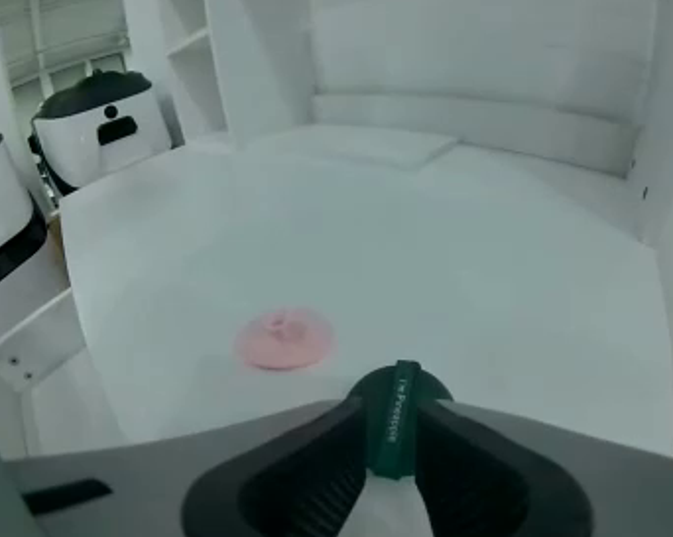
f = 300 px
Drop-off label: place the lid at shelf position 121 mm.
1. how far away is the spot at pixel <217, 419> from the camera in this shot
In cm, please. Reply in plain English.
Depth: 14.7 cm.
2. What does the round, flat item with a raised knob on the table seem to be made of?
It seems to be made of soft silicone or rubber.
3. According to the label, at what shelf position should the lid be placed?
The lid should be placed at shelf position 121 mm.
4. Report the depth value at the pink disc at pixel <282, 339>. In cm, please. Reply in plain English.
Estimated at 18.5 cm.
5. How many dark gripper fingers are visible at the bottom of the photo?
Two fingers
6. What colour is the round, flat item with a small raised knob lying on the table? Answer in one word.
Pink
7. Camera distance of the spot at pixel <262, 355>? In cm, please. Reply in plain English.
I'd estimate 17.8 cm.
